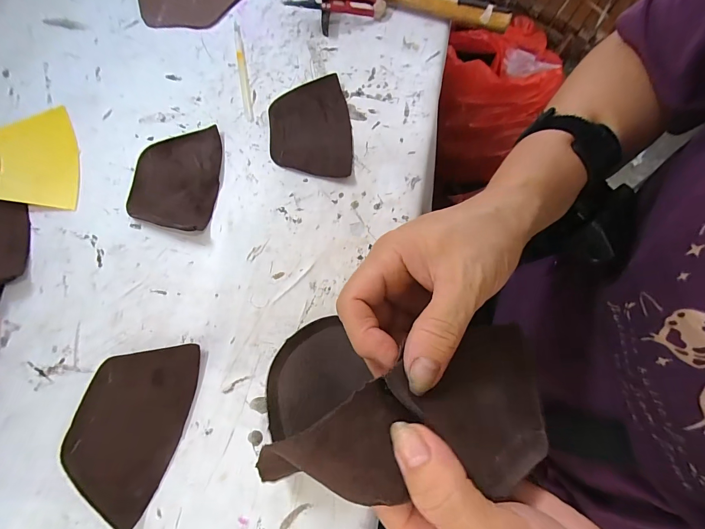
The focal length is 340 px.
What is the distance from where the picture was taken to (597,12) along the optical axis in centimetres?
68.6

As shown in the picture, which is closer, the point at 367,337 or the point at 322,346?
the point at 367,337

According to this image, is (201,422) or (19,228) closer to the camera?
(201,422)

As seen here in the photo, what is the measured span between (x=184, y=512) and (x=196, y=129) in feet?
0.98

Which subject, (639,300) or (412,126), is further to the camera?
(412,126)

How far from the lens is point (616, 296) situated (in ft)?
0.77

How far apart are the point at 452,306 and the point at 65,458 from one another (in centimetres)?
26.3

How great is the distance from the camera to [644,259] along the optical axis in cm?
21.3

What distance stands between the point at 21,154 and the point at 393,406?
376 mm

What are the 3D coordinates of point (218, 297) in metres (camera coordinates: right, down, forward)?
(-0.104, 0.025, 0.267)

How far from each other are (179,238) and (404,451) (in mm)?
238

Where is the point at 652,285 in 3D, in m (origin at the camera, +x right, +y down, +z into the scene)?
(0.175, 0.012, 0.201)

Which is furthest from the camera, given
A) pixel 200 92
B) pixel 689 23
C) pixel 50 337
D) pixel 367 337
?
pixel 200 92

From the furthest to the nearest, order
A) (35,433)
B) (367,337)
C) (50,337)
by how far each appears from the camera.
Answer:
(50,337)
(35,433)
(367,337)

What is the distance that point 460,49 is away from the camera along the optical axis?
66.9cm

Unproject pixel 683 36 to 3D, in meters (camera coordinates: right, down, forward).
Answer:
(0.200, -0.138, 0.208)

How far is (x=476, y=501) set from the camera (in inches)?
5.03

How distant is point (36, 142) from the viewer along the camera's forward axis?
30.9 cm

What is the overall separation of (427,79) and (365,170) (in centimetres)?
11.8

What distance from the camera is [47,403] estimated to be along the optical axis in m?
0.24

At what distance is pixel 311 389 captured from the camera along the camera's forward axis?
23.0 centimetres

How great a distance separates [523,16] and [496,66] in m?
0.15

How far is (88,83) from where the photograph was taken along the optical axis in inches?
13.41
